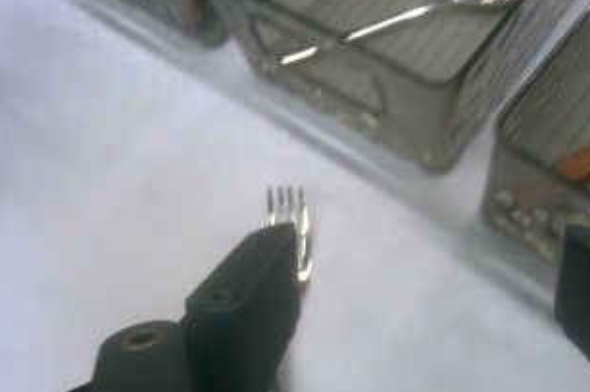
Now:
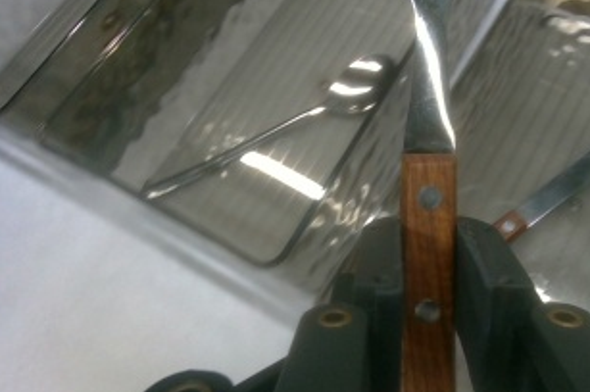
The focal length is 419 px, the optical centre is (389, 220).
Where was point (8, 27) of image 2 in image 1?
out of view
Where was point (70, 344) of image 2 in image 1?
[170, 202]
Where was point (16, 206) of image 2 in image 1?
[122, 70]
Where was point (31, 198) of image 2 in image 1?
[138, 64]
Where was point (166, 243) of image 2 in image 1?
[276, 114]
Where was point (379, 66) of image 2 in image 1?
out of view
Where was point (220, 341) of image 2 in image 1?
[331, 211]
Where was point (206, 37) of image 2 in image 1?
out of view
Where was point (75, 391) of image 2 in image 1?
[174, 246]
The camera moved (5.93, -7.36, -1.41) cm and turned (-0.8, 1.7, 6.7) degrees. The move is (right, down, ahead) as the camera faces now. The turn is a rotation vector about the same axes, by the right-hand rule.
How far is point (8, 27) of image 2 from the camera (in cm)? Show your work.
In image 1: out of view, so can't triangulate
Estimated depth ≈ 33.4 cm
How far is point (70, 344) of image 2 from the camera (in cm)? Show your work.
In image 1: (170, 202)
Lens distortion: small
Without the rotation = (170, 202) rotated by (0.8, -1.7, -6.7) degrees = (153, 223)
Shift in y = 223 − 344 = -121 px
Pixels from centre = 223 − 220 = 3 px
Depth = (focal length × move down − pixels from centre × move ahead) / shift = (419 × (-7.36) − 3 × (-1.41)) / (-121) = (-3083.84 − (-4.23)) / (-121) = -3079.61 / (-121) = 25.5 cm
